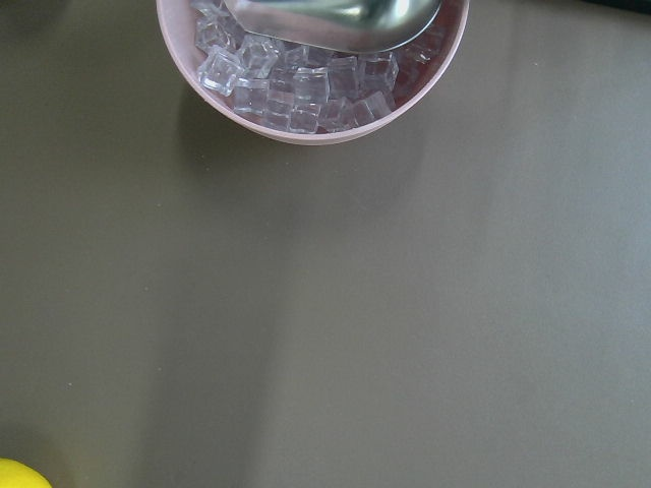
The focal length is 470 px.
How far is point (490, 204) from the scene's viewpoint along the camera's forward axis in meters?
0.381

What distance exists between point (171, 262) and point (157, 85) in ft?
0.487

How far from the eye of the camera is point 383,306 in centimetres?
37.5

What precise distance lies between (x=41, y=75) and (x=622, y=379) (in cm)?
53.3

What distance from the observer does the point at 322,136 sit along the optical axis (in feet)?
0.944

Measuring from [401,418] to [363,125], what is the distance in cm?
22.4

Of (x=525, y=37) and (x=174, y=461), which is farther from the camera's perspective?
(x=525, y=37)

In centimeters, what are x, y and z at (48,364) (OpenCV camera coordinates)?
(-22.1, 9.7, 37.3)

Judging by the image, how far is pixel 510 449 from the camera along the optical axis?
0.364m

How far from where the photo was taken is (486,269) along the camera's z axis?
37.6cm

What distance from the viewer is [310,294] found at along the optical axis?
0.376 meters

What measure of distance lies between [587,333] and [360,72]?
268 millimetres

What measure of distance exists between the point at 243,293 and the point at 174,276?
0.058 metres

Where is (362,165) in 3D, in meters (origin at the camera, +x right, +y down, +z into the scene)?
(0.029, -0.063, 0.384)

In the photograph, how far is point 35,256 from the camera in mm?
380

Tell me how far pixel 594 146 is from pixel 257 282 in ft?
0.970

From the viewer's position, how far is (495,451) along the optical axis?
364 mm

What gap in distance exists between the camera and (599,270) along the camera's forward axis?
376mm

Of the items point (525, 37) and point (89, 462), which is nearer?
point (89, 462)

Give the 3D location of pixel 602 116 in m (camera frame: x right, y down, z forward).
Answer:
(0.227, -0.104, 0.387)
